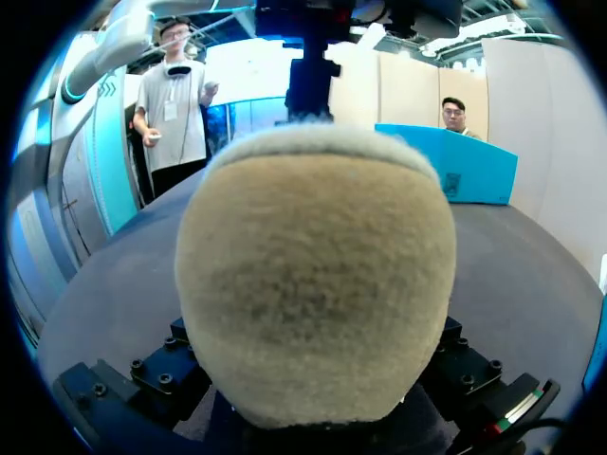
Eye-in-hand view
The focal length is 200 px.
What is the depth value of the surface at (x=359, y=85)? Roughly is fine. 161cm
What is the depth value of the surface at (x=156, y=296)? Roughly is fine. 14cm
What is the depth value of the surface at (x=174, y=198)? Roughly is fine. 38cm
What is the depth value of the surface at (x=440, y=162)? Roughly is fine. 30cm
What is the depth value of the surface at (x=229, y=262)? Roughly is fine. 4cm
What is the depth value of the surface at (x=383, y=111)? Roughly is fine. 181cm
